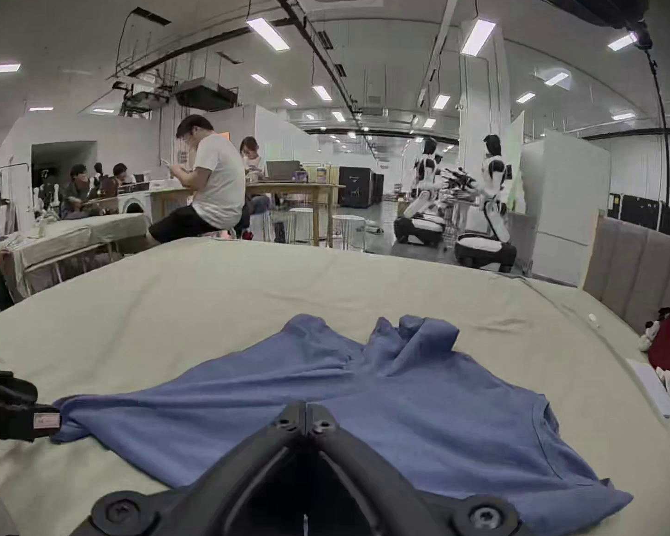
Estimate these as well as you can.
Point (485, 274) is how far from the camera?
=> 0.92m
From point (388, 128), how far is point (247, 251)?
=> 8.15m
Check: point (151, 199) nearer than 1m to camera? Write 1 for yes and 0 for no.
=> 0
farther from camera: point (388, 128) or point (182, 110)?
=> point (388, 128)
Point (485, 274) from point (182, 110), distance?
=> 8.40m
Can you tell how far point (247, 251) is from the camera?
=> 1.00m
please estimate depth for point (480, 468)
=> 0.19m
